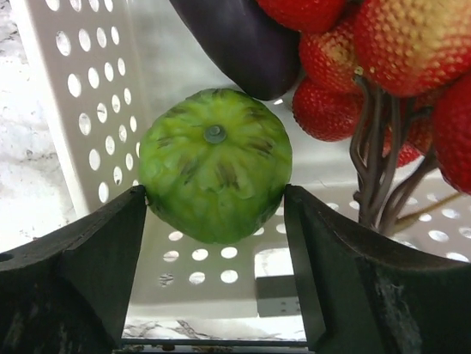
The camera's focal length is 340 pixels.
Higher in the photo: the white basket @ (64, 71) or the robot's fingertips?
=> the white basket @ (64, 71)
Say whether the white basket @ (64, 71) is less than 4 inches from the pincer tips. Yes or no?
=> yes
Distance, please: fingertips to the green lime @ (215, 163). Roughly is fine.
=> around 2 centimetres
